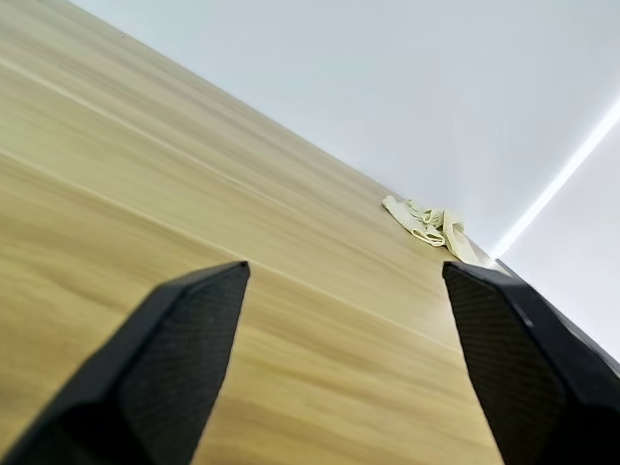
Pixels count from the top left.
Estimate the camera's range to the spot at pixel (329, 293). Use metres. 0.221 m.
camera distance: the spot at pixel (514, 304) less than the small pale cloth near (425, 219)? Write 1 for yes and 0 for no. 1
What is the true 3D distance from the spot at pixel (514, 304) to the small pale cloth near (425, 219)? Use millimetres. 542 mm.
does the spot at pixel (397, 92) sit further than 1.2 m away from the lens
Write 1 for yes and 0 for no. 0
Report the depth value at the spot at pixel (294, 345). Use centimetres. 15.9 cm.
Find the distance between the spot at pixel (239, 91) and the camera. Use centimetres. 57.8 cm.
